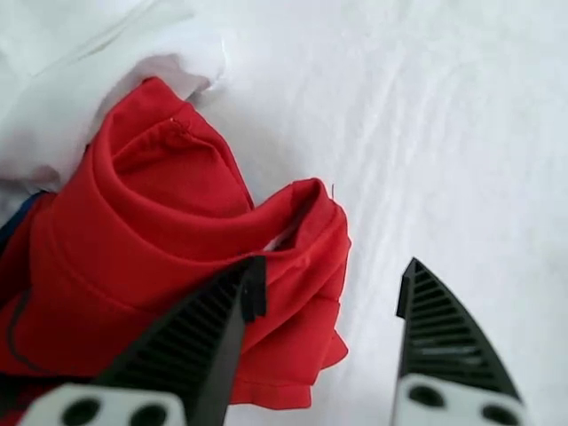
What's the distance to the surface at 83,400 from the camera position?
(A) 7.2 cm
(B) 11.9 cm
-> A
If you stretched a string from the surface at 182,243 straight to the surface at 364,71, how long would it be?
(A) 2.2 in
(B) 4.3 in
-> B
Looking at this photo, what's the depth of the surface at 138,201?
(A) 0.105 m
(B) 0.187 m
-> A
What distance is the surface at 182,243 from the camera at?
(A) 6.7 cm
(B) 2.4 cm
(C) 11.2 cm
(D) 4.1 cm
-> C
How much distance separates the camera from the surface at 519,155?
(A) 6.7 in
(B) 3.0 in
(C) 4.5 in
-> A
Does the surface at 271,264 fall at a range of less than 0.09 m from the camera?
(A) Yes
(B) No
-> B
